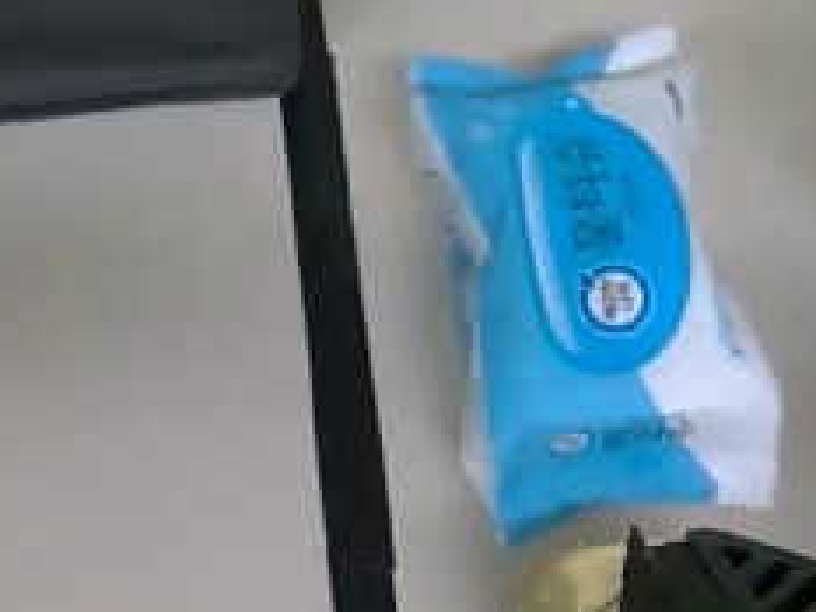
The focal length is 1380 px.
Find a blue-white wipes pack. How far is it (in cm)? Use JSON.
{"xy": [618, 375], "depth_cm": 37.2}
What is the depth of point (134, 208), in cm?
45.0
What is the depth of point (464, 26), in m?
0.467
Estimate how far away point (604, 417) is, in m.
0.374
